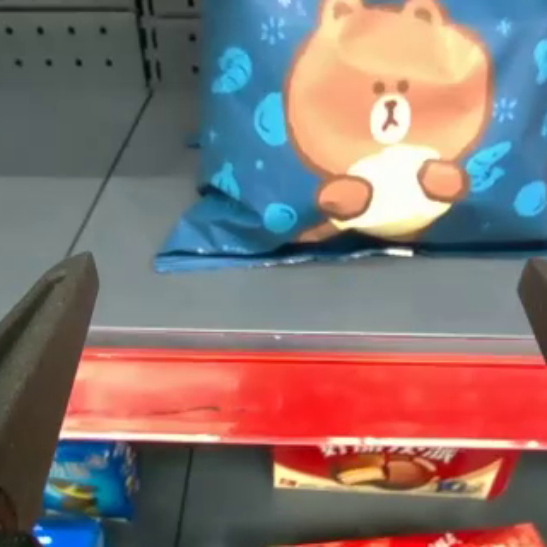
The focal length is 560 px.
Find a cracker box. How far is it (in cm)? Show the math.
Position in the image: (440, 470)
Edges: (273, 462), (509, 475)
Size in pixels = √((509 − 273)² + (475 − 462)²) = 236 px
Actual size ≈ 23.5 cm
Distance from the camera = focal length × actual size / size in pixels = 560 × 23.5 / 236 = 55.8 cm
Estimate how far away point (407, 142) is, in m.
0.217
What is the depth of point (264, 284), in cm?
24.2
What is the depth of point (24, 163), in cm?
32.3
